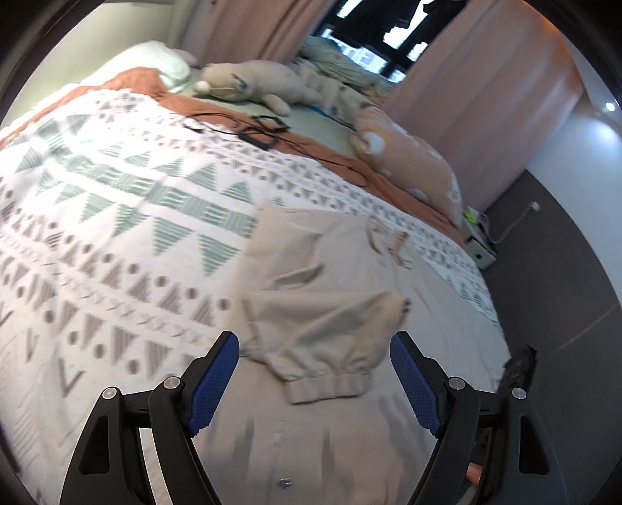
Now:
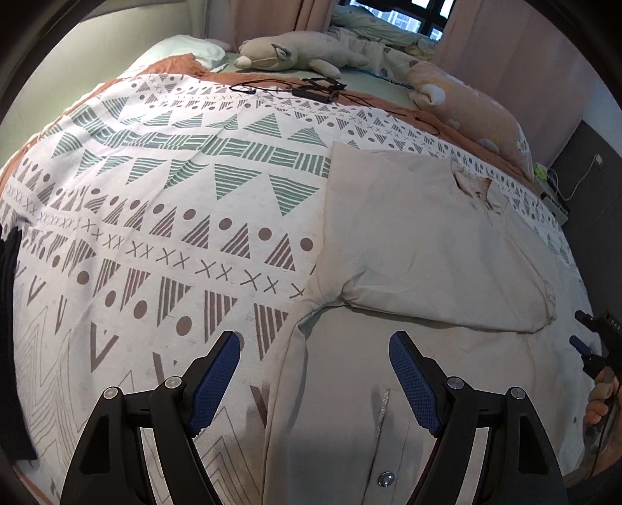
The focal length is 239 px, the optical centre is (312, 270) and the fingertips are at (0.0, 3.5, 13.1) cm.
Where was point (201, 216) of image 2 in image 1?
[141, 272]
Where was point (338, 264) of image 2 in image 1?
[247, 324]
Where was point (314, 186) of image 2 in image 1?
[237, 248]
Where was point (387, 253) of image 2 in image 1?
[289, 315]
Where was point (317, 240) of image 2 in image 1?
[233, 301]
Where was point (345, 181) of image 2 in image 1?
[263, 245]
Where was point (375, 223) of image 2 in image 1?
[282, 287]
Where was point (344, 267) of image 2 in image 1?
[251, 328]
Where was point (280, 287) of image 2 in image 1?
[203, 341]
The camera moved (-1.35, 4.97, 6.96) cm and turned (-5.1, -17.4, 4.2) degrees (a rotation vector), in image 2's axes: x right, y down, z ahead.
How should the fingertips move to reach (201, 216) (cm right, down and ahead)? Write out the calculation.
Match in image 1: (141, 272)
Lens distortion: too large to triangulate
Depth by eye: about 24.0 cm
Right of the camera: about -12.4 cm
Down from the camera: about -5.9 cm
From the fingertips = (right, down, depth) - fingertips = (-12.4, -5.9, 24.0) - (0.0, 3.5, 13.1) = (-12.4, -9.4, 10.9) cm
Between the fingers? no
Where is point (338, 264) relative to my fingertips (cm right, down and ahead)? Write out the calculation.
Match in image 1: (247, 324)
Lens distortion: too large to triangulate
Depth by eye: about 21.8 cm
Right of the camera = (x - centre x) * depth / focal length = (338 - 312) * 21.8 / 239 = 2.4 cm
Down from the camera = (y - centre y) * depth / focal length = (264 - 270) * 21.8 / 239 = -0.5 cm
From the fingertips = (right, down, depth) - fingertips = (2.4, -0.5, 21.8) - (0.0, 3.5, 13.1) = (2.4, -4.0, 8.7) cm
Between the fingers? no
